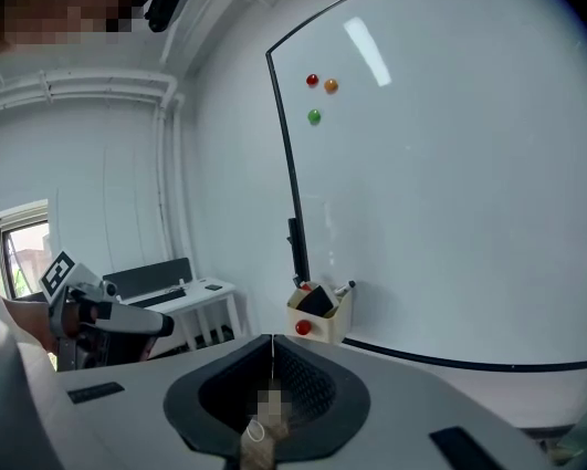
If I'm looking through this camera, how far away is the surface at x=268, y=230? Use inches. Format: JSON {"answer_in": 40.4}
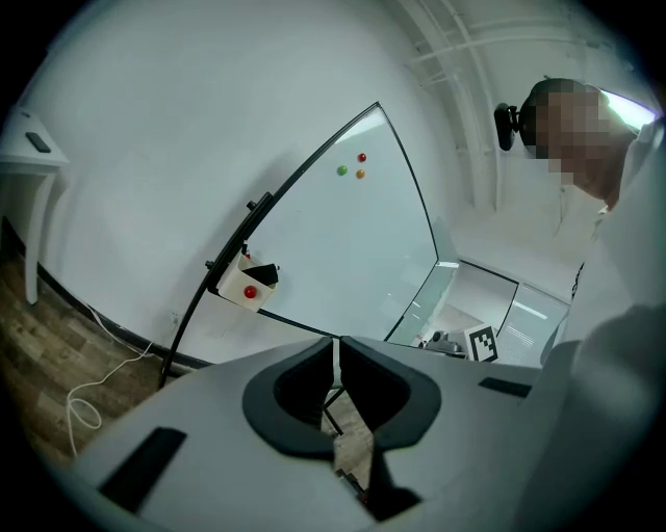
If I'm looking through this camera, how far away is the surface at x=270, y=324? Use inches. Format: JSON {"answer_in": 37.1}
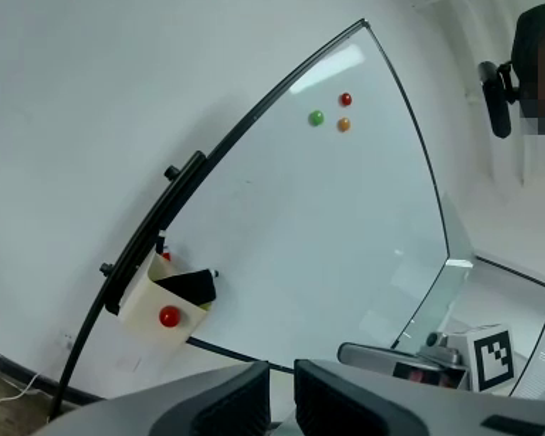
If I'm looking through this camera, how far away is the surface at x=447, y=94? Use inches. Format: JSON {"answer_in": 57.4}
